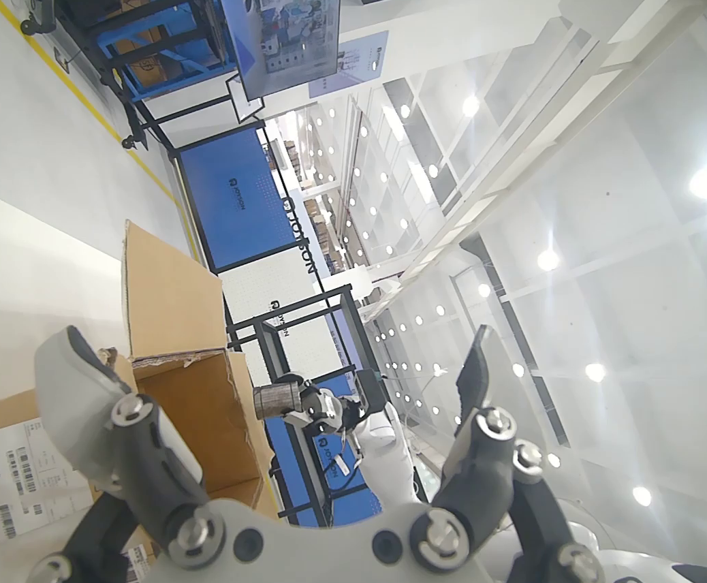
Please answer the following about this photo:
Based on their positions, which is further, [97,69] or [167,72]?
[167,72]

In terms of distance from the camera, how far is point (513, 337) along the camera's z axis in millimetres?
5328

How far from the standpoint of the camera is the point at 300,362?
322.3cm

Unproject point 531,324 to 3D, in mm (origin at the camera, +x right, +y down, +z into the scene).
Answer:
(2647, 495, 5053)

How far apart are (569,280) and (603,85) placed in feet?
8.093

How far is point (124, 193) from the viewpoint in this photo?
2.141 meters

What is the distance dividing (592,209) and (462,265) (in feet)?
6.267

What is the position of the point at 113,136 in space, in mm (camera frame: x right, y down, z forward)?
(-1761, -1154, 2252)

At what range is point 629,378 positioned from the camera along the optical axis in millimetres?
4225

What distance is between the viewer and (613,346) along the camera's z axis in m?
4.330

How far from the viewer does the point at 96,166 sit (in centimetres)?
185.9

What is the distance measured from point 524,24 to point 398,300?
4309 mm

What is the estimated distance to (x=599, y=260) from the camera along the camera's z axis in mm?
4349

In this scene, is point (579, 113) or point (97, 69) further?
point (579, 113)

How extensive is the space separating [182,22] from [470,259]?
4855mm

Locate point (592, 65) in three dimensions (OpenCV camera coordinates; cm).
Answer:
(279.3, -263.3, 400.2)

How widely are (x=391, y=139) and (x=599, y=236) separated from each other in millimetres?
3150

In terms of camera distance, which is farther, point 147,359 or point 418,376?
point 418,376

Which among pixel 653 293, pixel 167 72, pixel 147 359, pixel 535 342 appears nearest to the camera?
pixel 147 359

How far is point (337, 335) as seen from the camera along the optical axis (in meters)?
3.277

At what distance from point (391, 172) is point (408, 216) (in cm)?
78.9

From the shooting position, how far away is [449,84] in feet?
15.105

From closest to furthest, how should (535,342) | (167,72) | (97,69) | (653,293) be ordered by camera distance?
(97,69) → (167,72) → (653,293) → (535,342)
